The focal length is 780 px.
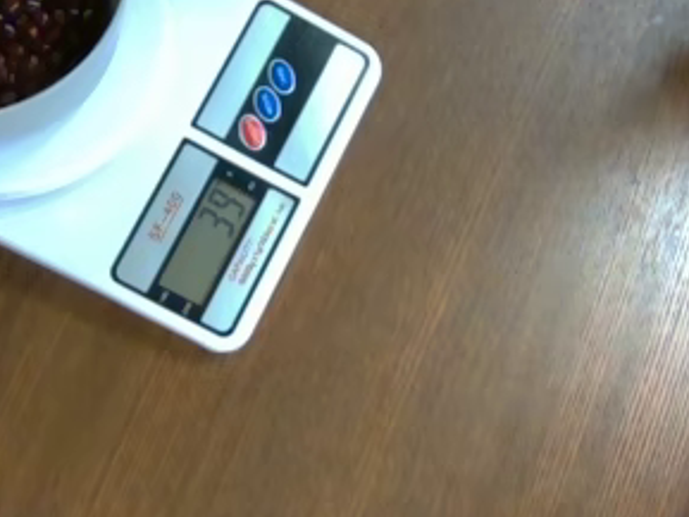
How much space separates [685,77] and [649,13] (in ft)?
0.12

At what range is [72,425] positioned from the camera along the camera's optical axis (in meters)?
0.31

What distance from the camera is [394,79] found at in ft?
1.22

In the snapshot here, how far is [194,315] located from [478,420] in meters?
0.13

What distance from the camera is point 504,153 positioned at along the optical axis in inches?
14.53

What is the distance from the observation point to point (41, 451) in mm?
308

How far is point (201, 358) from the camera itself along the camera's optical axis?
12.87 inches

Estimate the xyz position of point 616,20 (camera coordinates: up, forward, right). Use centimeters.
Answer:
(11.4, 39.4, 12.9)

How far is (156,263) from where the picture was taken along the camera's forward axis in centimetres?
31.4

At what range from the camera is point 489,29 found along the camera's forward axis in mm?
384

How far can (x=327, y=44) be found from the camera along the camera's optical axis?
1.151ft

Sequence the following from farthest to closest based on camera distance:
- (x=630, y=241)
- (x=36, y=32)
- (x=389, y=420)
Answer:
(x=630, y=241) > (x=389, y=420) > (x=36, y=32)

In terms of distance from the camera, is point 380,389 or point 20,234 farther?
point 380,389

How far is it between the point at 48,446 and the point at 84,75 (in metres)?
0.15

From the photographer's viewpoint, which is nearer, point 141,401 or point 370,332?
point 141,401

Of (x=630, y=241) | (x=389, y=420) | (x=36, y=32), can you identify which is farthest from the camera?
(x=630, y=241)

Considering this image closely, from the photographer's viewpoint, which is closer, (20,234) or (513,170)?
(20,234)

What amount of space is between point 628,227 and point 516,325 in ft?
0.23

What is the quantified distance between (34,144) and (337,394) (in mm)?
160

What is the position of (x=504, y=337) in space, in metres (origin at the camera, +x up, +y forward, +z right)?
(-0.035, 0.346, 0.069)

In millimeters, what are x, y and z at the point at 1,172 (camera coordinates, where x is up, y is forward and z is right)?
(34, 297, -135)

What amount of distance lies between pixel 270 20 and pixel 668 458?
25.8 centimetres

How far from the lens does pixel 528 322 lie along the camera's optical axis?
35.0 cm
